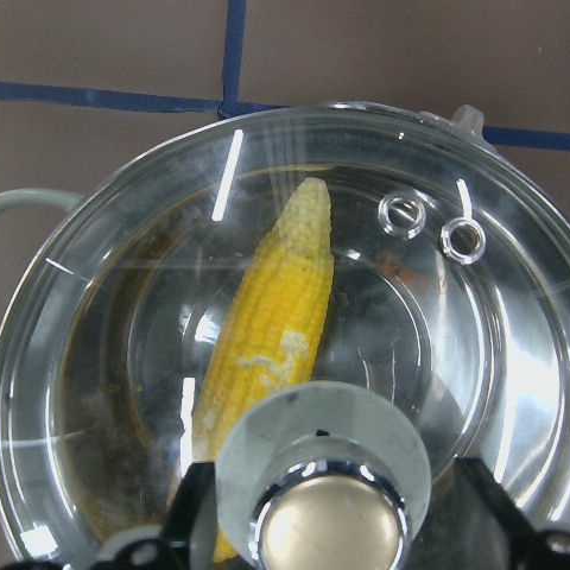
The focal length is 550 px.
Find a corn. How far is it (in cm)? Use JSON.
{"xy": [267, 344], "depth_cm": 23.8}
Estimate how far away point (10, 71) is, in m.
0.31
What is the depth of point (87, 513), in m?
0.22
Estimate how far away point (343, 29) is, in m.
0.31
